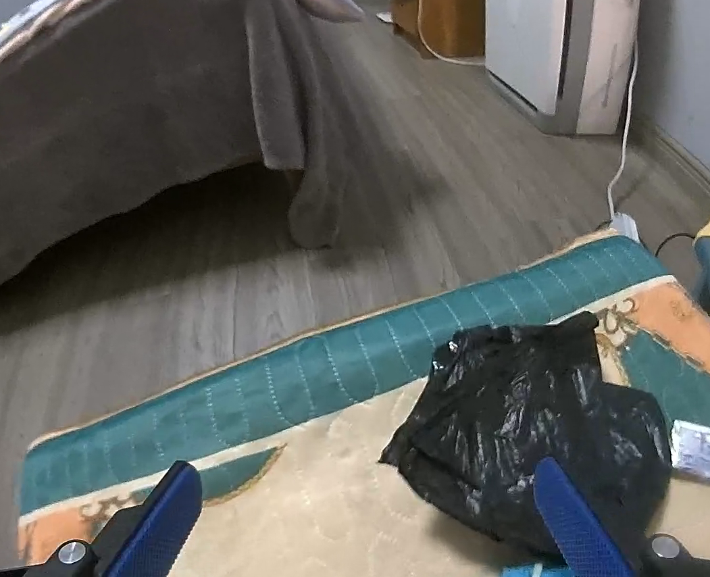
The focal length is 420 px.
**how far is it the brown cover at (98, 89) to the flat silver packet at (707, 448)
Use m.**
~0.753 m

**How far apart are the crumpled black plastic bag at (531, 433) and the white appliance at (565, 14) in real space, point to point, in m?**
~0.890 m

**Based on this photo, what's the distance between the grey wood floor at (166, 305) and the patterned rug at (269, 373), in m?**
~0.476 m

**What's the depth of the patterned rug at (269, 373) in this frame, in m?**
~0.232 m

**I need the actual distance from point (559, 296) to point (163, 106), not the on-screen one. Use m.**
~0.550 m

